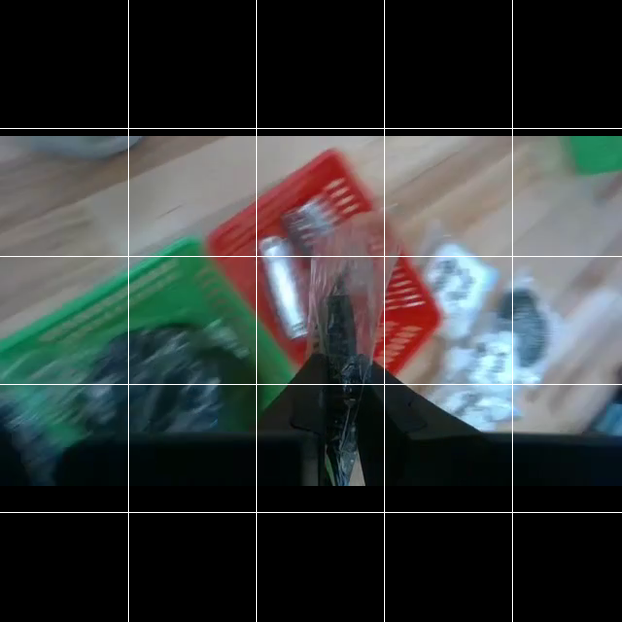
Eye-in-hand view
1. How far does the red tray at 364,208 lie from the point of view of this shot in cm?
23.2 cm
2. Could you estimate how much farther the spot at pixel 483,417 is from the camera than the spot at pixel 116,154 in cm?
8.1 cm
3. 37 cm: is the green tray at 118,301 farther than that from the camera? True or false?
false
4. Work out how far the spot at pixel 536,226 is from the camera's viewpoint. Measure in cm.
37.7 cm
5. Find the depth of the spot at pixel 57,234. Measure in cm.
19.7 cm
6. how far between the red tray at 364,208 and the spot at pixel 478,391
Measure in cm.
20.5 cm
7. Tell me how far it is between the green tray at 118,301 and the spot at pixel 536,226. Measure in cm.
44.1 cm
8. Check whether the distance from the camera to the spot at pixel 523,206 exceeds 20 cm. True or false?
true
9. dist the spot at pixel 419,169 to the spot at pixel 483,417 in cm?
24.4 cm
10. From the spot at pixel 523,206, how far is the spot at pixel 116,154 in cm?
41.2 cm
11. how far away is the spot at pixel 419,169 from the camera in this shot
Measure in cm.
30.7 cm
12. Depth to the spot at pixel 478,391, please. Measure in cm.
30.0 cm
